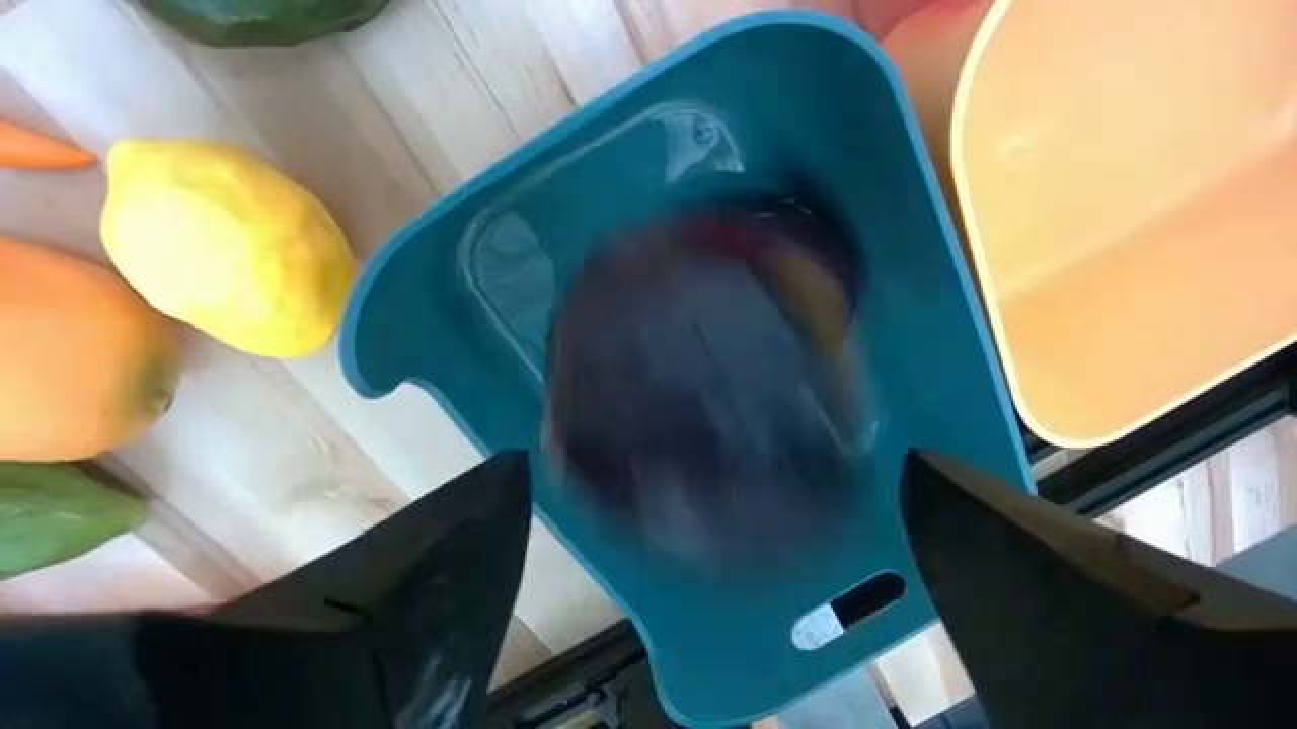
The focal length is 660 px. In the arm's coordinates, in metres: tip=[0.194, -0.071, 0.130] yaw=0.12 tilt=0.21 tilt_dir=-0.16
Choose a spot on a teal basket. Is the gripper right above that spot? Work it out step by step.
Teal basket: at (436, 304)
Spot straight below the gripper: (607, 265)
Error right in the picture: about -0.056 m
Error up in the picture: about -0.003 m
Picture right, in the arm's axes = (cos(yaw), sin(yaw)) = (cos(0.12), sin(0.12)) = (0.993, 0.120)
Picture up, in the arm's axes = (-sin(yaw), cos(yaw)) = (-0.120, 0.993)
Move = error right * picture right + error up * picture up = -0.056 * (0.993, 0.120) + (-0.003) * (-0.120, 0.993) = (-0.055, -0.010) m
Goal = tip + move = (0.194, -0.071) + (-0.055, -0.010) = (0.139, -0.081) m
Distance to move = sqrt((-0.055)^2 + (-0.010)^2) = 0.056 m
Lined up (within 0.02 m)? 0.056 >= 0.02, so no
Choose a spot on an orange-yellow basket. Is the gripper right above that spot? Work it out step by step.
Orange-yellow basket: at (1135, 223)
Spot straight below the gripper: (607, 265)
Error right in the picture: about 0.217 m
Error up in the picture: about 0.006 m
Picture right, in the arm's axes = (cos(yaw), sin(yaw)) = (cos(0.12), sin(0.12)) = (0.993, 0.120)
Picture up, in the arm's axes = (-sin(yaw), cos(yaw)) = (-0.120, 0.993)
Move = error right * picture right + error up * picture up = 0.217 * (0.993, 0.120) + 0.006 * (-0.120, 0.993) = (0.215, 0.032) m
Goal = tip + move = (0.194, -0.071) + (0.215, 0.032) = (0.409, -0.039) m
Distance to move = sqrt(0.215^2 + 0.032^2) = 0.217 m
Lined up (within 0.02 m)? 0.217 >= 0.02, so no
